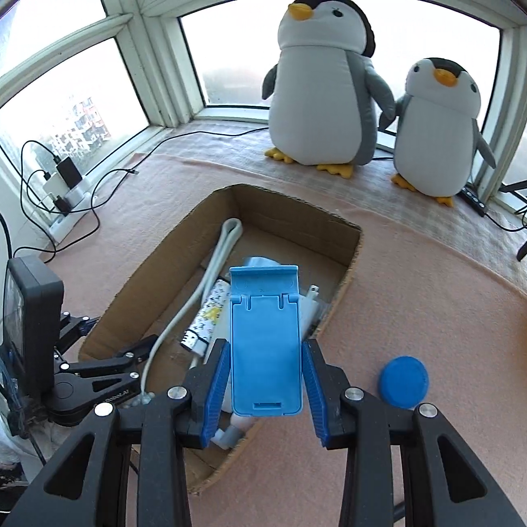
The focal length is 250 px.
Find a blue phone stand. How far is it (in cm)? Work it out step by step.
Pixel: (266, 344)
Edge pixels: (228, 337), (301, 338)
Size in the image = sqrt((301 - 228)^2 + (338 - 337)^2) = 73 px
Real size ≈ 3.6 cm
Depth = focal length * real size / size in the image = 250 * 3.6 / 73 = 12.3 cm
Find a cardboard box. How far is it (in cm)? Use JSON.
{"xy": [166, 283], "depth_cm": 25.7}
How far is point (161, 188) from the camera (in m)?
0.394
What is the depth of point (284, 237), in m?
0.287
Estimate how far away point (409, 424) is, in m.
0.064
